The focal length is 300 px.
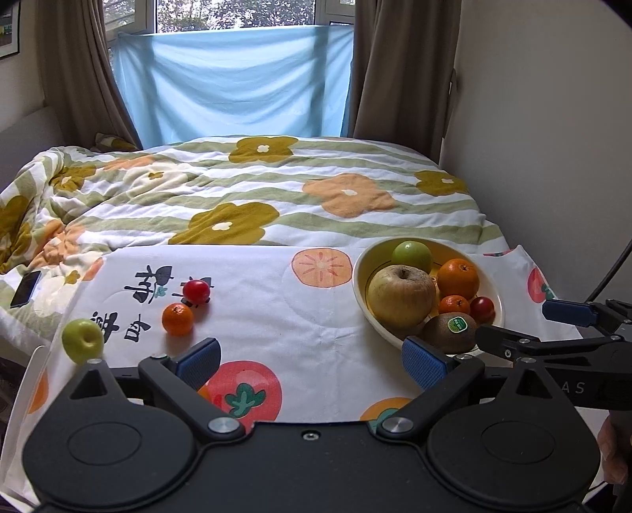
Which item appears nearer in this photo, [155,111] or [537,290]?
[537,290]

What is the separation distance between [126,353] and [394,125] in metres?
1.495

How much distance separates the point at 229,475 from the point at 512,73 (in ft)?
4.213

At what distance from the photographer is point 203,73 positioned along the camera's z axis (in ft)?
3.887

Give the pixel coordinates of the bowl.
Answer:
(365,276)

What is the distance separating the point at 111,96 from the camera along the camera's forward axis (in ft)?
3.520

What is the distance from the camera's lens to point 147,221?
767 millimetres

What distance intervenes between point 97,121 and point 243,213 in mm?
1308

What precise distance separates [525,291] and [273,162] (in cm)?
93.1

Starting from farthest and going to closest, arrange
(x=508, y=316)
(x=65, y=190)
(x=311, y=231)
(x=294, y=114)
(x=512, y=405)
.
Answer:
1. (x=294, y=114)
2. (x=65, y=190)
3. (x=311, y=231)
4. (x=508, y=316)
5. (x=512, y=405)

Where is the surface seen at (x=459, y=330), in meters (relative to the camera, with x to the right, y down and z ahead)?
(0.150, 0.056, 0.267)

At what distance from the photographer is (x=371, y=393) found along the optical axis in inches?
10.42

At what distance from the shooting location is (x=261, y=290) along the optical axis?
0.356 m

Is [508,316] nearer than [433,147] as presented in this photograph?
Yes

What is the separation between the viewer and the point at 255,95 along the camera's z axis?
131.0cm

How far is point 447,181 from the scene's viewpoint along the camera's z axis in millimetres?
984

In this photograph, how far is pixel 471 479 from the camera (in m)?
0.040

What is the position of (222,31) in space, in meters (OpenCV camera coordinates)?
(-0.439, -1.209, 1.040)
